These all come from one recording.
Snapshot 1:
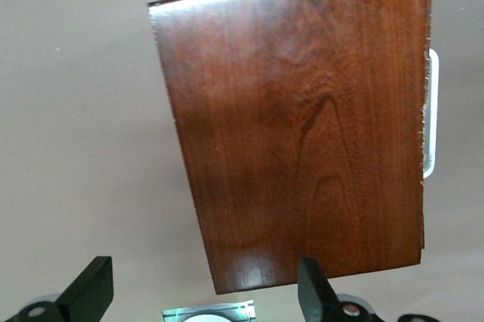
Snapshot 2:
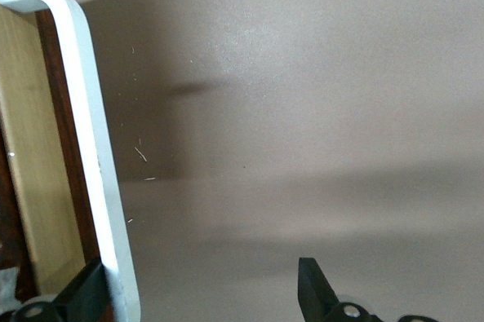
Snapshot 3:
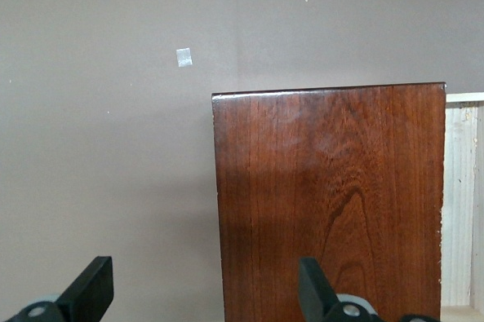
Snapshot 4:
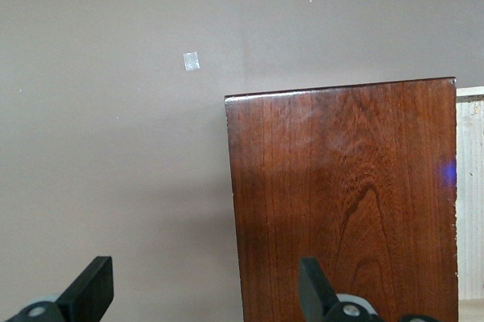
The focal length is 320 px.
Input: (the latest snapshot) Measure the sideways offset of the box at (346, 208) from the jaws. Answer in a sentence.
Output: Measured left/right from the fingertips, the box at (346, 208) sits 14.8 cm right.
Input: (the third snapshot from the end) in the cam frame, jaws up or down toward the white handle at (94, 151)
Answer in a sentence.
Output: Pointing the TCP at the white handle at (94, 151) means moving it in the image up.
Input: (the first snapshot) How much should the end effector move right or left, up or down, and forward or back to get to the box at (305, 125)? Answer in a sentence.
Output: Along the gripper's own axes, the box at (305, 125) is offset from the fingertips by 9.2 cm right, 6.8 cm up and 16.9 cm forward.
